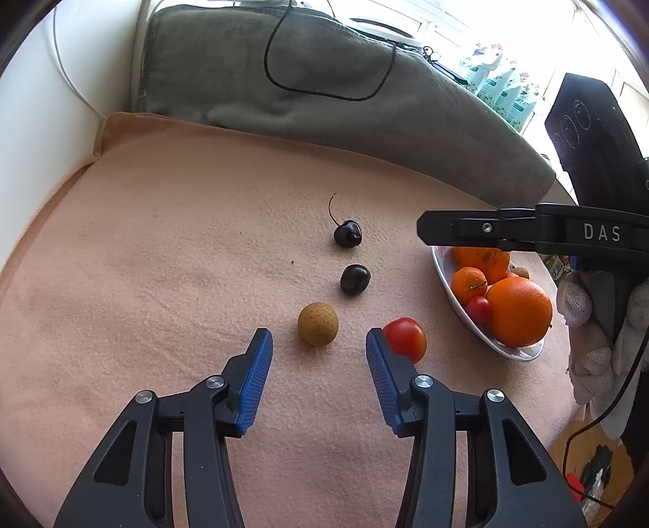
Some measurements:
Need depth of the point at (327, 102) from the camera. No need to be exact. Estimated at 273 mm.
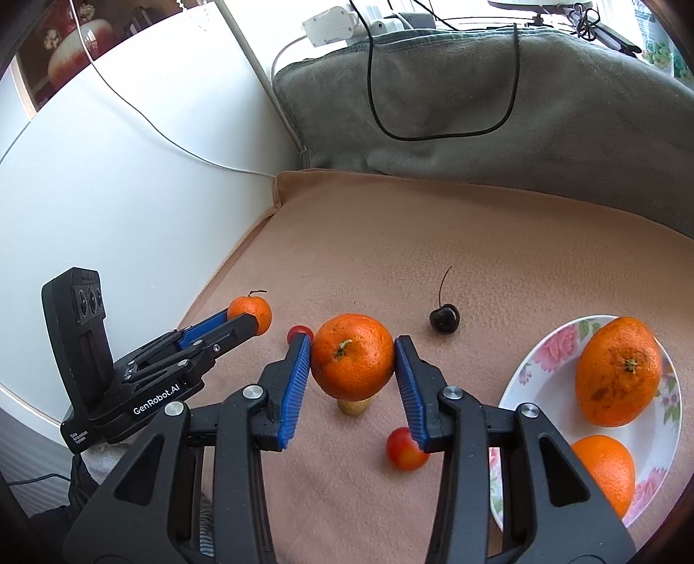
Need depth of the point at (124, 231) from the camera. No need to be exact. Estimated at 246 mm.
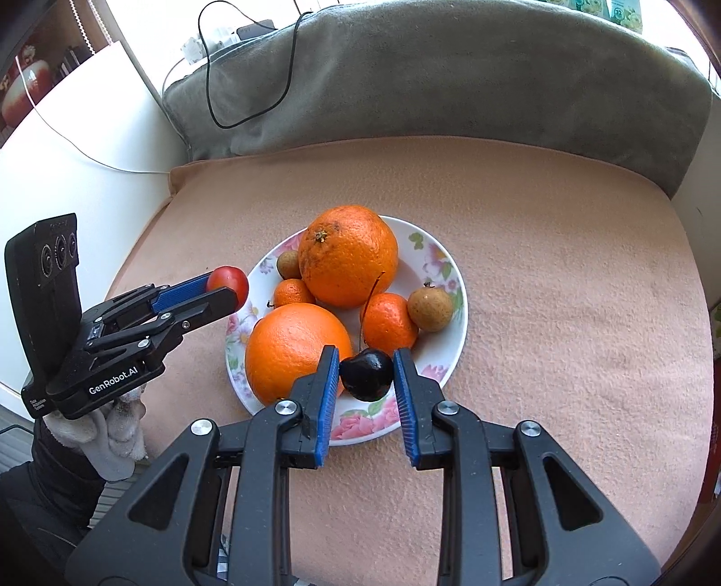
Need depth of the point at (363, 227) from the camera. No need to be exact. Estimated at 176 mm.
